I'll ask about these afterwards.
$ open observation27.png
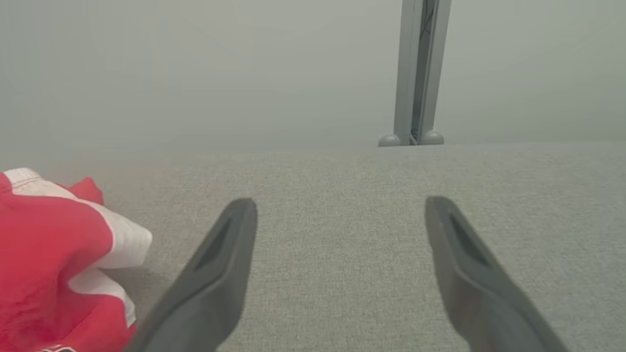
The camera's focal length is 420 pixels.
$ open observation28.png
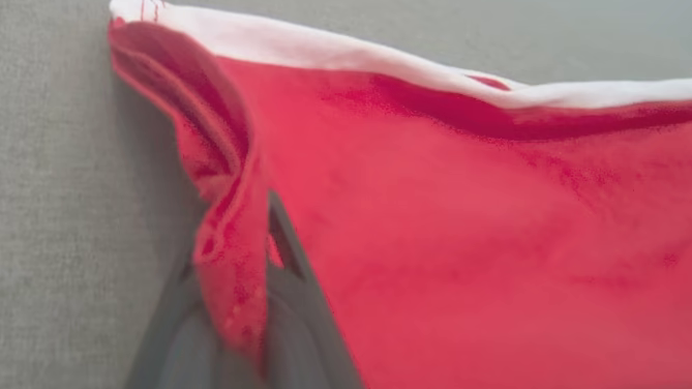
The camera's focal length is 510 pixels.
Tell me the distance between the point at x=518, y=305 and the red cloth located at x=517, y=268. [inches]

0.6

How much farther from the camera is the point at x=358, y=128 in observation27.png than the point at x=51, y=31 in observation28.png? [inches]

22.2

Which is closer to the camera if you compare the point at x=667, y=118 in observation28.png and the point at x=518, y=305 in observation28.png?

point at x=518, y=305 in observation28.png

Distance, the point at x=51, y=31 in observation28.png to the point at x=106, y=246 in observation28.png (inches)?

3.7

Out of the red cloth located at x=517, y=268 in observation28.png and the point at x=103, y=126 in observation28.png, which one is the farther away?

red cloth located at x=517, y=268 in observation28.png

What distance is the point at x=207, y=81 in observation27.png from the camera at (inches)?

27.5

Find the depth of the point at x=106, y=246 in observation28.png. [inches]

5.3

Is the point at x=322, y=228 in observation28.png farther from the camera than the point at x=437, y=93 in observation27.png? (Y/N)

N

